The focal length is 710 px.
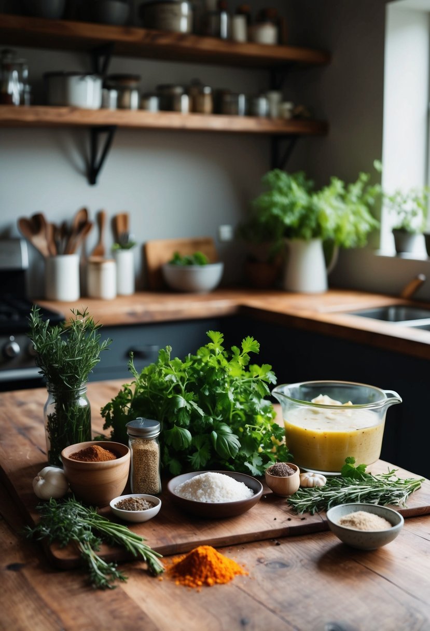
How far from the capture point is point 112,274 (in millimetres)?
3316

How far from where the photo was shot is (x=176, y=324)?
312cm

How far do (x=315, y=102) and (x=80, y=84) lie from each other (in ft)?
4.53

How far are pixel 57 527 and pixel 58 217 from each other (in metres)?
2.54

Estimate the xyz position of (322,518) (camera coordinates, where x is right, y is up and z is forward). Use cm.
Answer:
(17, -33, 114)

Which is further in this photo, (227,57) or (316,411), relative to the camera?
(227,57)

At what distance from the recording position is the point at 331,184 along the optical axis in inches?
146

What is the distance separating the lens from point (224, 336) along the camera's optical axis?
3250 mm

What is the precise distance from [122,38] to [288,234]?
1.17m

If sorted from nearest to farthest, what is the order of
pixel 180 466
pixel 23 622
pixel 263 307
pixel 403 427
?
1. pixel 23 622
2. pixel 180 466
3. pixel 403 427
4. pixel 263 307

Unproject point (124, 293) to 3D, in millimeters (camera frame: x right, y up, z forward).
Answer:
(-441, 107, 3443)

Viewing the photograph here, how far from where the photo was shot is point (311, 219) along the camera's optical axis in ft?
10.8

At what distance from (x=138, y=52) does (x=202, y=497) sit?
272cm

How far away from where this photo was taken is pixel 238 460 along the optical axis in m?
1.28

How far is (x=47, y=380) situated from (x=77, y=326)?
0.36 ft

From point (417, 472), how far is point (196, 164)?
6.79ft

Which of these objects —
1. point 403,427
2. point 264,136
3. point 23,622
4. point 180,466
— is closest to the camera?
point 23,622

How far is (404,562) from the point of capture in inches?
40.1

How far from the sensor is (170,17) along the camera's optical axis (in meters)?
3.20

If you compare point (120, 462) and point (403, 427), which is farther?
point (403, 427)

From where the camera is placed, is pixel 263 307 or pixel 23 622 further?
pixel 263 307

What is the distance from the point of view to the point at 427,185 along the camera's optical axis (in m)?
3.48

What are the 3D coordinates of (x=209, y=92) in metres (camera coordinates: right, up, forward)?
(-0.03, 1.08, 3.43)
